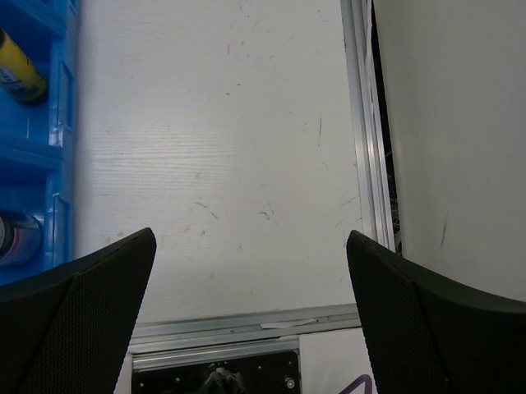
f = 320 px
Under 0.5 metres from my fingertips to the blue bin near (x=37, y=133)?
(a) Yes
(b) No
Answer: a
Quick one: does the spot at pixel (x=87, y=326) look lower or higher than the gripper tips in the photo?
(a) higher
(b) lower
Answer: b
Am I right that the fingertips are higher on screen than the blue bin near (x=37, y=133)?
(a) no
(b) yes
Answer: a
